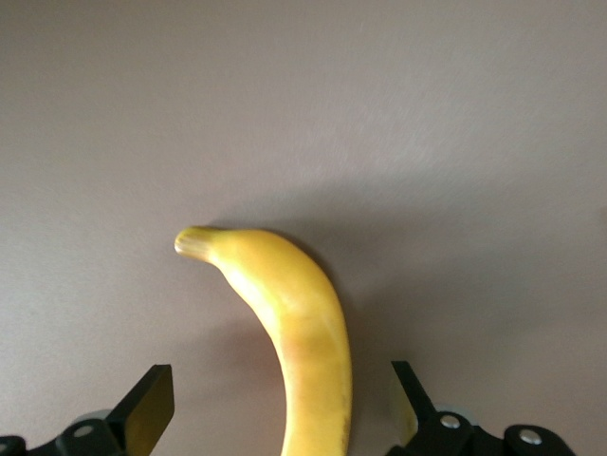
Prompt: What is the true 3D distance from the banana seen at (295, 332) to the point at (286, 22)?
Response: 15.7 centimeters

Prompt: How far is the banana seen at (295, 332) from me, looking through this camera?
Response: 17.5 centimeters

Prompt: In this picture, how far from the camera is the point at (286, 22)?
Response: 18.9 centimeters

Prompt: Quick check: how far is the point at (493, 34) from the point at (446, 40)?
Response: 2.2 centimeters

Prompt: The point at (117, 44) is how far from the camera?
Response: 20.3 centimeters

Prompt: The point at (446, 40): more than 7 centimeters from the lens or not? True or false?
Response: true

